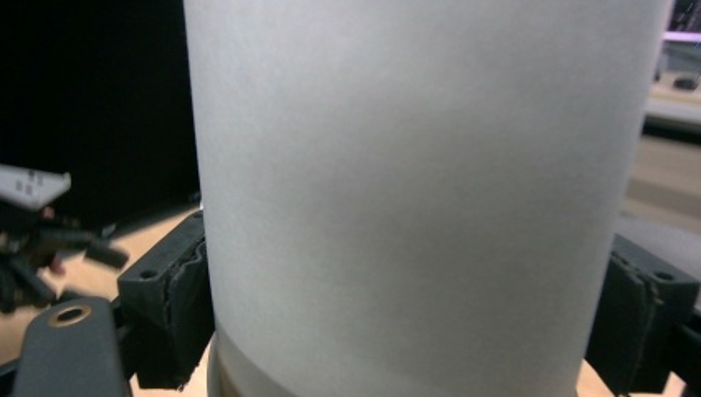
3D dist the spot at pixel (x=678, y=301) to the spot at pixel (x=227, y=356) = 8.1 cm
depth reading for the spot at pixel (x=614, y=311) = 6.9 cm
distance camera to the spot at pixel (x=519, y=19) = 3.9 cm
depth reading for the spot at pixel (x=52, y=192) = 32.4 cm
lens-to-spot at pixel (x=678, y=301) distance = 6.0 cm
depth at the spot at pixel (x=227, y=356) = 6.9 cm
